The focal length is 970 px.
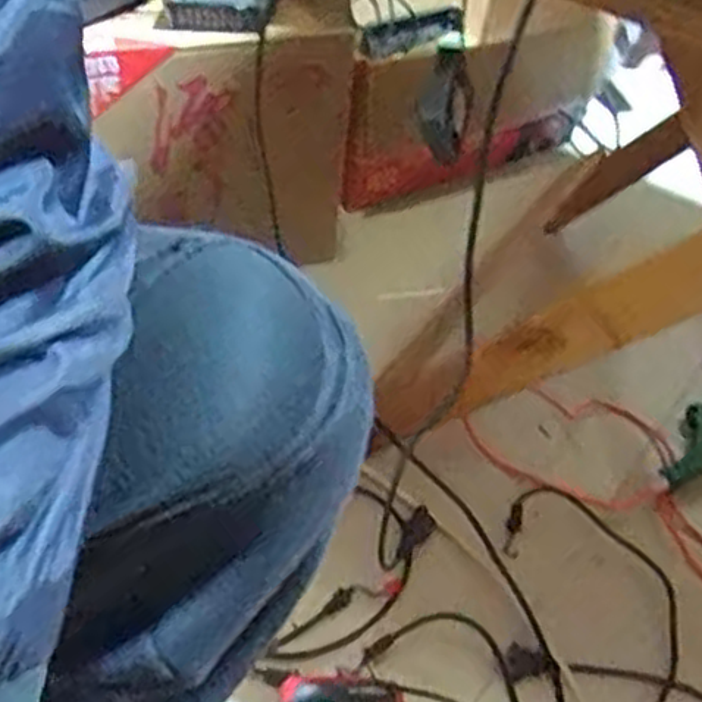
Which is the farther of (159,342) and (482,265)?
(482,265)

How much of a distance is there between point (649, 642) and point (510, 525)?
0.514ft

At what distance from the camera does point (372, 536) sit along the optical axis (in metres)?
0.796

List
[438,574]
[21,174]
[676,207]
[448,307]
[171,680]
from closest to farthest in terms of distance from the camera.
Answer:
[21,174], [171,680], [438,574], [448,307], [676,207]

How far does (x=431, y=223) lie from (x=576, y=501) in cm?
37.8

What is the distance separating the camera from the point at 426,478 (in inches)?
32.42

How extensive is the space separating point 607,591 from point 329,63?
57.7cm

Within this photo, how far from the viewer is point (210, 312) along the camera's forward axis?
325mm

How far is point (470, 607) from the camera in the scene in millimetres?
816

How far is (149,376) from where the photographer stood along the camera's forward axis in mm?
310

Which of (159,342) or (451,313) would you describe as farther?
(451,313)

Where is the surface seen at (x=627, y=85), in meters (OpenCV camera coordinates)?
(0.425, -0.407, 1.479)

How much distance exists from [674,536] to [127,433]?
2.277 feet

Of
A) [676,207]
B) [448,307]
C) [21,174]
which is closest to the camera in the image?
[21,174]

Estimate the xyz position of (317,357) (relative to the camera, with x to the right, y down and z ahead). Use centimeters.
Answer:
(-1.1, 0.2, 33.1)

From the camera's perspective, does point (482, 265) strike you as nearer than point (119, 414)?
No

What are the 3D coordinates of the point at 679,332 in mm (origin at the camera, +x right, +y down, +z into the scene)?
(361, -20, 1059)

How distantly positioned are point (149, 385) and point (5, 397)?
6.9cm

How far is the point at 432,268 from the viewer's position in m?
1.107

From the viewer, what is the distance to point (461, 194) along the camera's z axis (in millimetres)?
1072

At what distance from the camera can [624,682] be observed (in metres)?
0.782

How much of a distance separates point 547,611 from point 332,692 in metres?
0.213

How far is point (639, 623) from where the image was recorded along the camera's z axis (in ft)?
2.661
